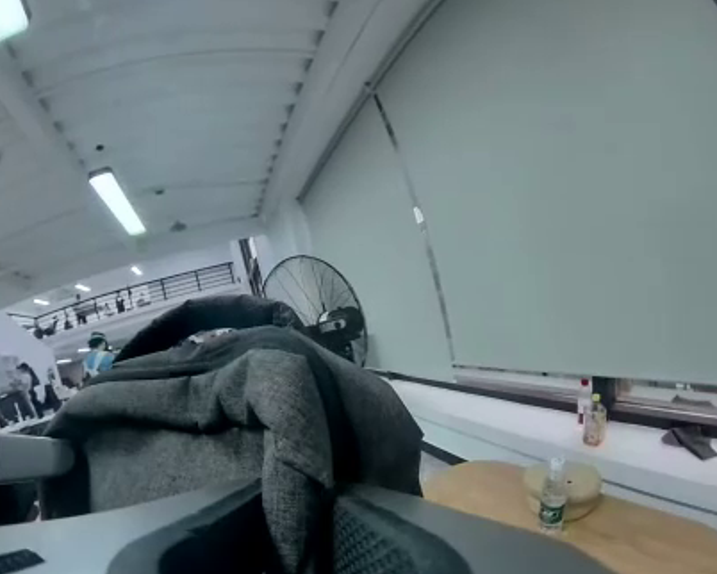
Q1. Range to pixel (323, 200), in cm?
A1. 329.3 centimeters.

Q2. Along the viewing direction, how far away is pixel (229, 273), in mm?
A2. Depth: 4679 millimeters.

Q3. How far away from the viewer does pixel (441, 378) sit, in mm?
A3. It's 2054 millimeters away.

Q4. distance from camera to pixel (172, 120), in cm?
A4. Maybe 204.8 centimeters.

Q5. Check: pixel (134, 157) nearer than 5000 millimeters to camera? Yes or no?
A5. Yes

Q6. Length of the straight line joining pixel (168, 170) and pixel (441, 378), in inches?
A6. About 140.9 inches, straight-line.

